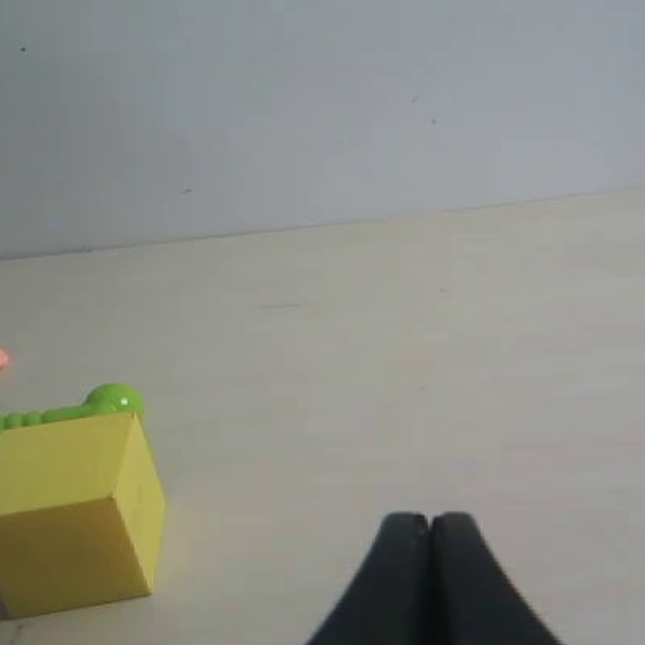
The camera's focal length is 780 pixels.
> What's the approach-axis offset to the yellow cube located at [67, 511] from the fingertips, in meters?
0.180 m
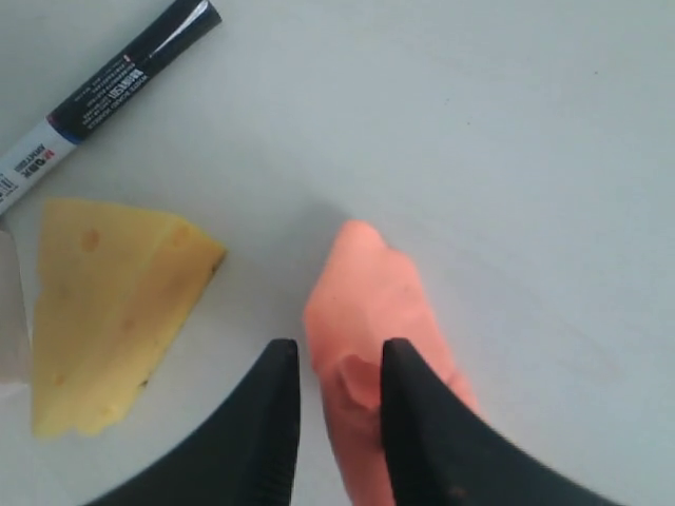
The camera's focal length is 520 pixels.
> What's the approach-axis offset to the clay located at [371, 296] from the fingertips, in meters?
0.031 m
